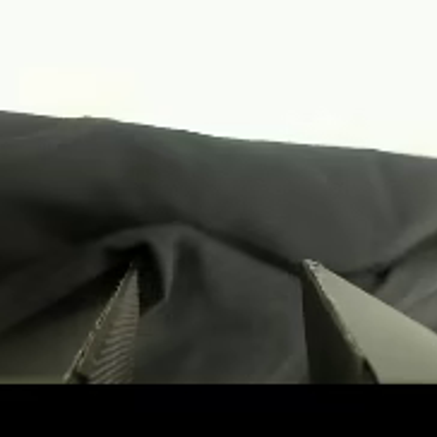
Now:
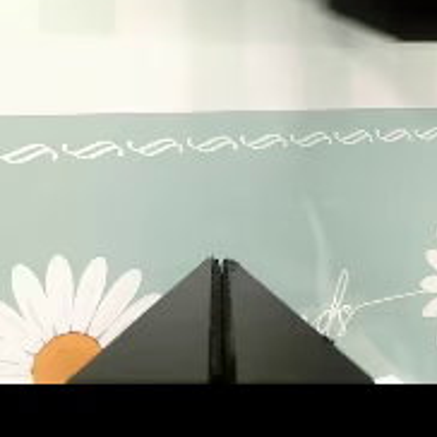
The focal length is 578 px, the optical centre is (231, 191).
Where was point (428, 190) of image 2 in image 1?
out of view
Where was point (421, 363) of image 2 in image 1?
out of view
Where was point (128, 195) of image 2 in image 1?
out of view
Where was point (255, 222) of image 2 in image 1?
out of view
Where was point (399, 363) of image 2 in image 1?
out of view
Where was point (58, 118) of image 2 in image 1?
out of view
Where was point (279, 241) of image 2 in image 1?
out of view
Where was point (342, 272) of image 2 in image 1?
out of view
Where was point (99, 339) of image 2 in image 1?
out of view
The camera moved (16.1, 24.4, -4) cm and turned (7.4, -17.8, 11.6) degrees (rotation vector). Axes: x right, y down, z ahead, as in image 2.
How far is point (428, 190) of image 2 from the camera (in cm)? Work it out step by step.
In image 1: out of view, so can't triangulate
Depth by eye ≈ 41.5 cm
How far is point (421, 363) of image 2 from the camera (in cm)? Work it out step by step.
In image 1: out of view, so can't triangulate
Depth by eye ≈ 42.6 cm
